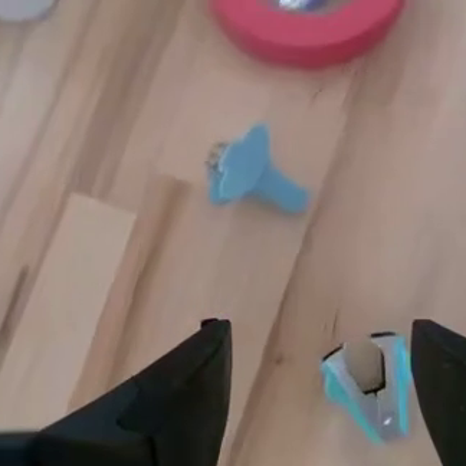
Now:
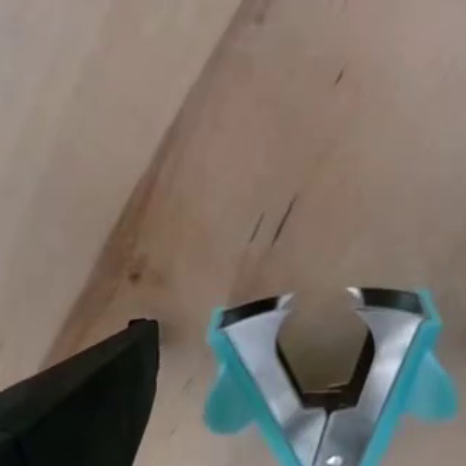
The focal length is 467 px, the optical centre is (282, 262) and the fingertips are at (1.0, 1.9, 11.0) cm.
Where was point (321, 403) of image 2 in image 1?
[371, 391]
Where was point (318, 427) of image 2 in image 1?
[374, 404]
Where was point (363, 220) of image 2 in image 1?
[368, 312]
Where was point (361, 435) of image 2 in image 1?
[393, 410]
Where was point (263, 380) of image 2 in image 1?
[346, 383]
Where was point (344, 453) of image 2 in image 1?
[390, 417]
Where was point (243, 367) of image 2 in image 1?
[335, 377]
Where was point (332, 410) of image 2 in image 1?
[377, 393]
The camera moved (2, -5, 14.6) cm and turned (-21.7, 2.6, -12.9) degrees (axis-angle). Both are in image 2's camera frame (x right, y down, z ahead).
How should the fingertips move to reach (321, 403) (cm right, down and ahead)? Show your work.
Match in image 1: (371, 391)
Lens distortion: small
Without the rotation = (371, 391) rotated by (21.7, -2.6, 12.9) degrees = (336, 225)
Disparity in y = 225 - 403 = -178 px
Pixels from centre = 225 - 262 = -37 px
Depth = (focal length * move down - pixels from centre * move ahead) / disparity = (467 * (-5) - (-37) * 14.6) / (-178) = (-2335 - (-540.2)) / (-178) = -1794.8 / (-178) = 10.1 cm
Right of the camera = (x - centre x) * depth / focal length = (321 - 282) * 10.1 / 467 = 0.8 cm
Down from the camera = (y - centre y) * depth / focal length = (403 - 262) * 10.1 / 467 = 3.0 cm
From the fingertips = (right, down, depth) - fingertips = (0.8, 3.0, 10.1) - (1.0, 1.9, 11.0) = (-0.2, 1.1, -0.9) cm
Is that point where the fingertips would close? yes
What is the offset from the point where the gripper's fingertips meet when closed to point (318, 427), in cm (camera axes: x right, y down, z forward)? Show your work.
Match in image 1: (374, 404)
Lens distortion: small
Without the rotation = (374, 404) rotated by (21.7, -2.6, 12.9) degrees = (336, 238)
Disparity in y = 238 - 427 = -189 px
Pixels from centre = 238 - 262 = -24 px
Depth = (focal length * move down - pixels from centre * move ahead) / disparity = (467 * (-5) - (-24) * 14.6) / (-189) = (-2335 - (-350.4)) / (-189) = -1984.6 / (-189) = 10.5 cm
Right of the camera = (x - centre x) * depth / focal length = (318 - 282) * 10.5 / 467 = 0.8 cm
Down from the camera = (y - centre y) * depth / focal length = (427 - 262) * 10.5 / 467 = 3.7 cm
From the fingertips = (right, down, depth) - fingertips = (0.8, 3.7, 10.5) - (1.0, 1.9, 11.0) = (-0.2, 1.8, -0.5) cm
Is that point where the fingertips would close? maybe
